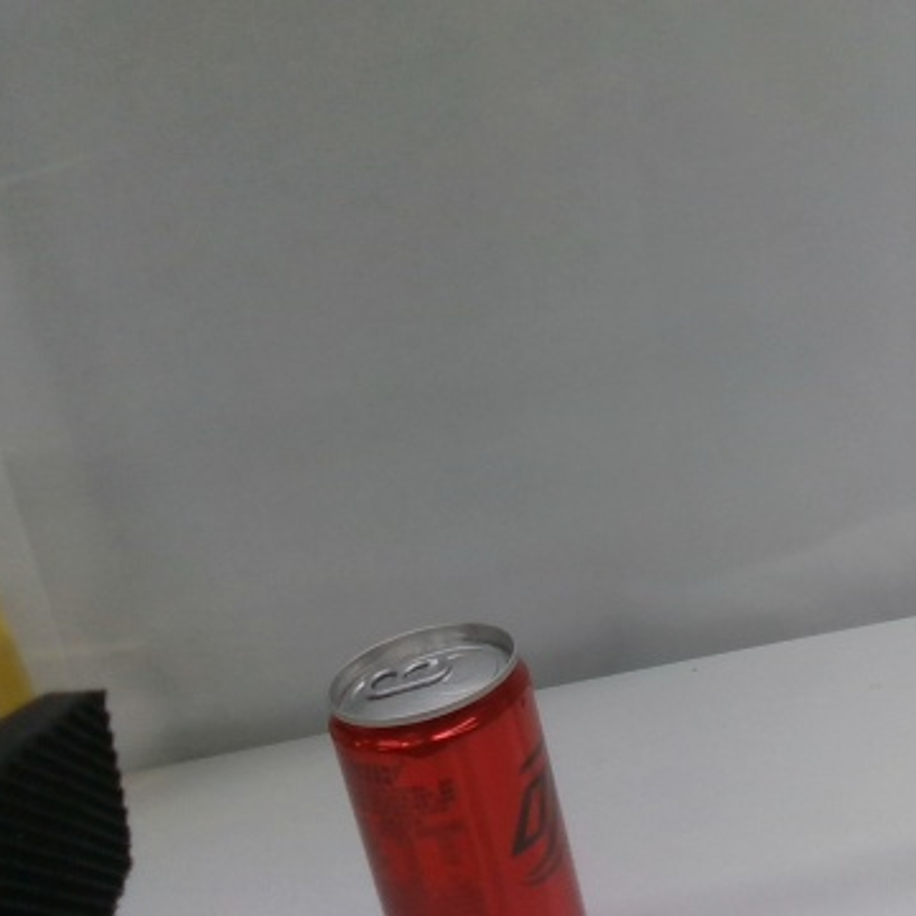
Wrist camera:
(1) How far forward must the end effector still travel before its fingertips come level with the can, in m?
Solution: about 0.148 meters
(2) For a straight-on approach to the can, what lateral and vertical repositioning does the gripper need first, in m?
Solution: left: 0.033 meters, then down: 0.106 meters
